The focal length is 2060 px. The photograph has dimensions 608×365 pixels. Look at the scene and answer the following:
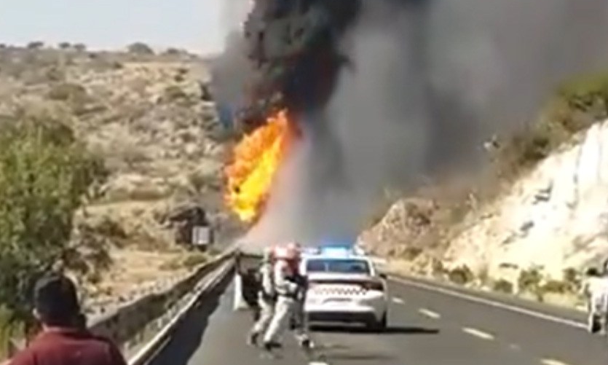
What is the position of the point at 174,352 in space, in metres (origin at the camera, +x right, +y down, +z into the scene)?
(-1.97, 2.58, 31.28)

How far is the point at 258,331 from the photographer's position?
3251 cm

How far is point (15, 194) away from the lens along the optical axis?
157 feet

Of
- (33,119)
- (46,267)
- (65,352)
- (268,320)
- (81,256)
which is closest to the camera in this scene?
(65,352)

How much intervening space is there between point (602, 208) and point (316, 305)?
1423 inches

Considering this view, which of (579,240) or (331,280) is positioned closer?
(331,280)

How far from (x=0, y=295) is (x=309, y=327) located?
292 inches

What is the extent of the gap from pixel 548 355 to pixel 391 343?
3848 mm

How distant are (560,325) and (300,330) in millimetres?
11947

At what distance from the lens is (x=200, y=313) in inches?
1806

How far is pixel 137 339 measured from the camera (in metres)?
29.8

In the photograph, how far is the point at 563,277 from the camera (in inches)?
2799

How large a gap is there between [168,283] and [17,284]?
126 inches

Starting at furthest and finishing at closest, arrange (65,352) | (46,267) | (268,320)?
1. (46,267)
2. (268,320)
3. (65,352)

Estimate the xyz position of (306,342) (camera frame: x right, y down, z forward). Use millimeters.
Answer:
(45, 2456, 31777)

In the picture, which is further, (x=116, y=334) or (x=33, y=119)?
(x=33, y=119)

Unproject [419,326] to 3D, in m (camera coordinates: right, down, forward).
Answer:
(2.33, 2.89, 41.58)

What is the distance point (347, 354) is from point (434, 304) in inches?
877

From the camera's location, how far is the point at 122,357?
954 centimetres

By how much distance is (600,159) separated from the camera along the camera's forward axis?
74.5 meters

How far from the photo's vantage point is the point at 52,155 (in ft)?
174

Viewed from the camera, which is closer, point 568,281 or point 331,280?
point 331,280

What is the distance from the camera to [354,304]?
37675mm
